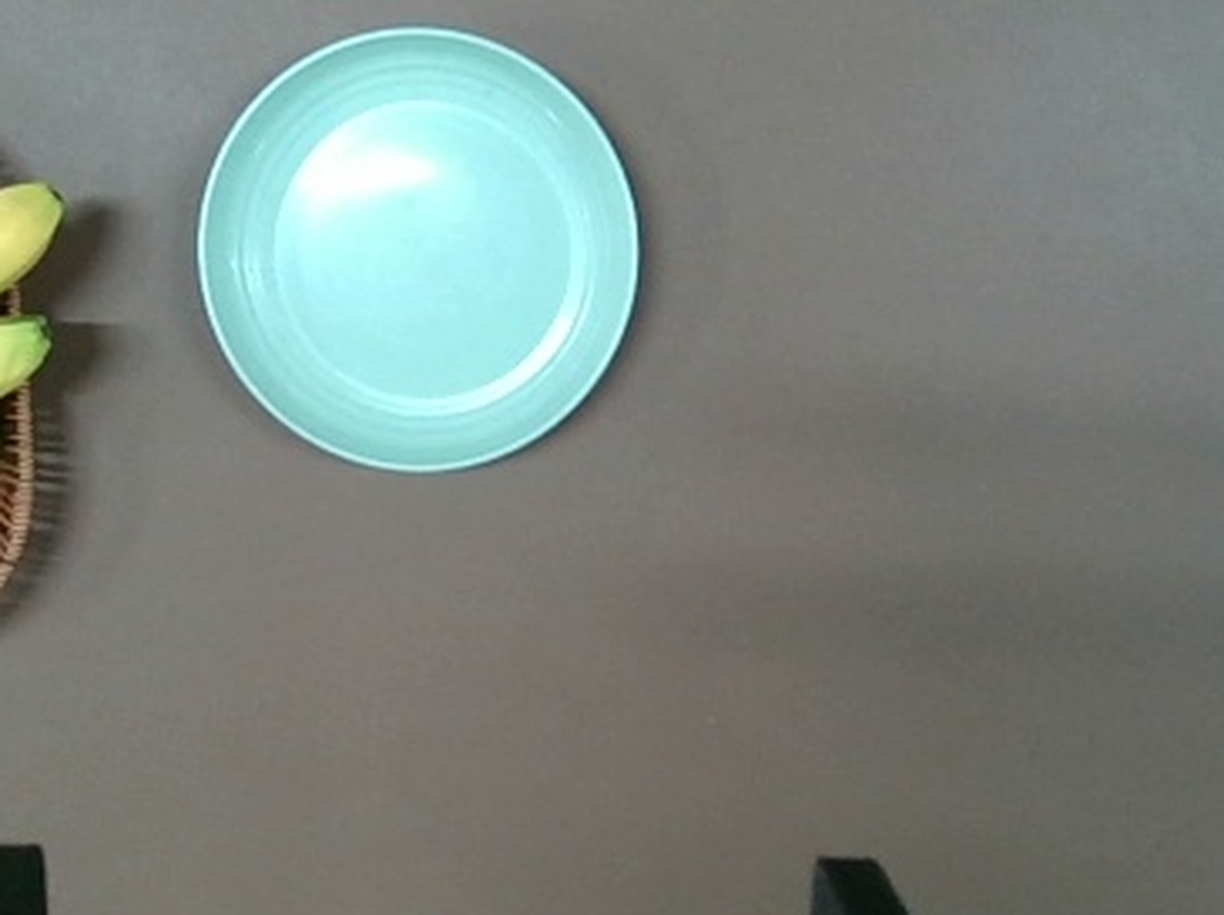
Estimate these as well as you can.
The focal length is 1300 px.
Cutting the print down the middle and keeping only the right piece, would you still have most of the mint-green plate at (x=420, y=249)? -> no
Would the mint-green plate at (x=420, y=249) appear on the left or right if this photo were shown mirrored? -> right
